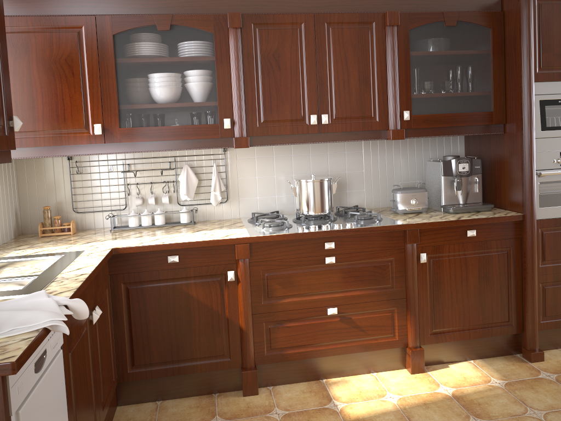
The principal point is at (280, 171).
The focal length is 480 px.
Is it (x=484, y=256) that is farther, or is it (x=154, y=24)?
(x=484, y=256)

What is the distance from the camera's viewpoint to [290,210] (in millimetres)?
3067

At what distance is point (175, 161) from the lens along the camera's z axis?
291cm

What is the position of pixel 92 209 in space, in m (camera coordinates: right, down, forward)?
(-1.12, 0.23, 2.87)

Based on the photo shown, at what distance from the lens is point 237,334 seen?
2.47 meters

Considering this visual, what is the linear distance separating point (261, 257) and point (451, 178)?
1.23 m

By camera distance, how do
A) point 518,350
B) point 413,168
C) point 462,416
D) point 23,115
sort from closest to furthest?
point 462,416
point 23,115
point 518,350
point 413,168

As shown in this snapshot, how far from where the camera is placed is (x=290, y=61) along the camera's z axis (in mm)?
2549

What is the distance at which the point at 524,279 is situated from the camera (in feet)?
8.78

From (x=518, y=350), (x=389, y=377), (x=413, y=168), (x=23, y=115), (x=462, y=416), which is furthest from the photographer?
(x=413, y=168)

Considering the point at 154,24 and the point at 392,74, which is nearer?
the point at 154,24

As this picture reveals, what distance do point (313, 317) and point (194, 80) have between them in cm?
137

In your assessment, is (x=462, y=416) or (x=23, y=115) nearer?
(x=462, y=416)

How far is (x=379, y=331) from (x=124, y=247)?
1.40 meters

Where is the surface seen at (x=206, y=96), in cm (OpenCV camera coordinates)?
(-38, -39, 249)

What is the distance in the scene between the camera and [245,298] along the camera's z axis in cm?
244

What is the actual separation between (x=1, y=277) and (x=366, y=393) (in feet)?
5.80

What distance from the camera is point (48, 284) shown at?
172 centimetres

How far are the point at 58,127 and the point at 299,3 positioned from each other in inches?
54.2

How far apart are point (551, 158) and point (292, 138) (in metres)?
1.46

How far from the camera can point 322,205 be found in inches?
106

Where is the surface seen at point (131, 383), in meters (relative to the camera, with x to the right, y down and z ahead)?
(-0.74, 1.06, 2.42)

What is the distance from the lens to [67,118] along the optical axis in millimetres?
2389
